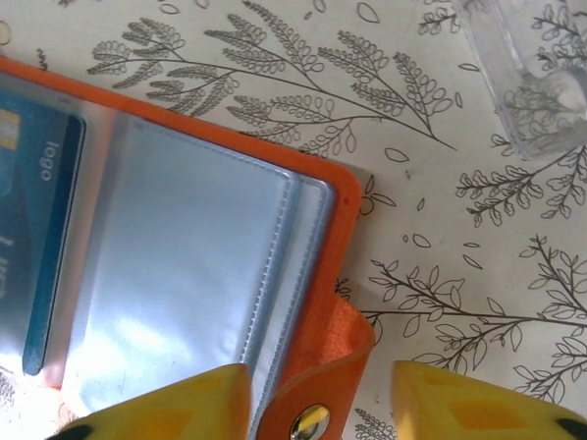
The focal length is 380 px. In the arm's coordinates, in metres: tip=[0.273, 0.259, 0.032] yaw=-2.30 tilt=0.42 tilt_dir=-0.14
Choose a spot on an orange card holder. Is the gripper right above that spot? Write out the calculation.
Orange card holder: at (332, 341)
Where the gripper would land: (321, 381)
Error right in the picture ≈ 0.000 m
Error up in the picture ≈ 0.006 m
Picture right, in the arm's axes = (cos(yaw), sin(yaw)) = (cos(-2.30), sin(-2.30)) = (-0.666, -0.746)
Picture up, in the arm's axes = (-sin(yaw), cos(yaw)) = (0.746, -0.666)
Move = error right * picture right + error up * picture up = 0.000 * (-0.666, -0.746) + 0.006 * (0.746, -0.666) = (0.004, -0.004) m
Target = tip + move = (0.273, 0.259) + (0.004, -0.004) = (0.277, 0.255) m
Distance to move = sqrt(0.004^2 + (-0.004)^2) = 0.006 m
Lined up (within 0.02 m)? 0.006 < 0.02, so yes
